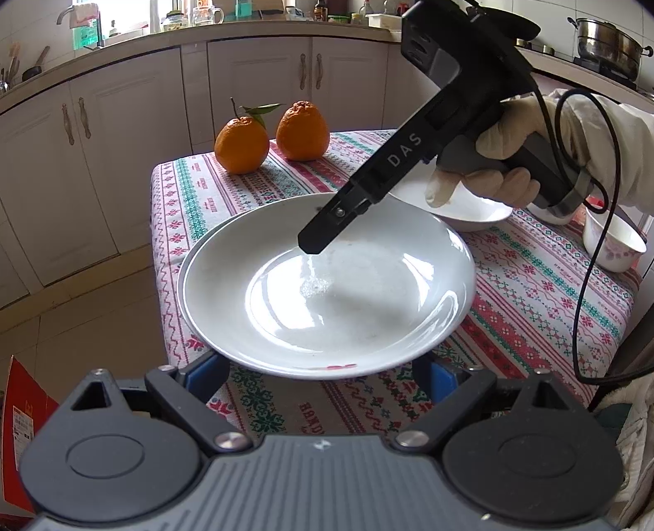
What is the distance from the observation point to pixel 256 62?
87.4 cm

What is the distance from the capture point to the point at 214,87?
855 millimetres

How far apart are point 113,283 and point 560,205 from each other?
1.328 metres

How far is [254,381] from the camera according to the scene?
17.7 centimetres

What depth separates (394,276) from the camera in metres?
0.203

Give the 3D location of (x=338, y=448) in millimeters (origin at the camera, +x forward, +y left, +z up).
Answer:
(56, -3, -38)

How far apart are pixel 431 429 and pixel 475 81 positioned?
0.574 feet

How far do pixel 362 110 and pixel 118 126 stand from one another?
966 mm

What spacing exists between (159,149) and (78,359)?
0.761m

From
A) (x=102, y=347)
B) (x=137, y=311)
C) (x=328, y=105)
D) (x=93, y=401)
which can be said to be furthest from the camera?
(x=328, y=105)

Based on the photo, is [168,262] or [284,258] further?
[168,262]

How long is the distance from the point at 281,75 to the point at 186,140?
0.404 metres

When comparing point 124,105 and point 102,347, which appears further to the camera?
point 102,347

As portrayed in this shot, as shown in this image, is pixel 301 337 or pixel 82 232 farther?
pixel 82 232

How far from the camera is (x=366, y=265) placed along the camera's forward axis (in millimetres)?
209

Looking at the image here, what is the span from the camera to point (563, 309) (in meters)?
0.231

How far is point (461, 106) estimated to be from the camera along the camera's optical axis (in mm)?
139

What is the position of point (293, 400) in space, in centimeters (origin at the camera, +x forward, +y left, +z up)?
(17.0, 2.0, -8.0)

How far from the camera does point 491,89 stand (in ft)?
0.464

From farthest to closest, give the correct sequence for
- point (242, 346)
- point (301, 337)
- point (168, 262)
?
point (168, 262)
point (301, 337)
point (242, 346)

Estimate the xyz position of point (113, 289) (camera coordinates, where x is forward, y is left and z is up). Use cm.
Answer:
(99.0, 82.7, -8.5)

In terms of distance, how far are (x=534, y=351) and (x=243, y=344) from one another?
0.214m

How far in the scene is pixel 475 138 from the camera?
17.5 cm
